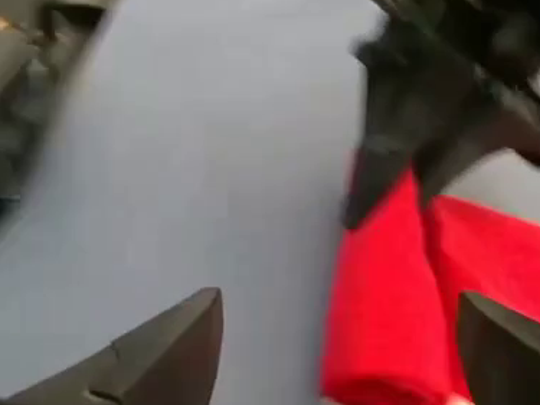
Is the towel at pixel (419, 254) sitting left or right of the fingertips?
right

How far is the towel at pixel (419, 254) in front of your fingers, counting only the direction they point? I need it in millimetres.
70

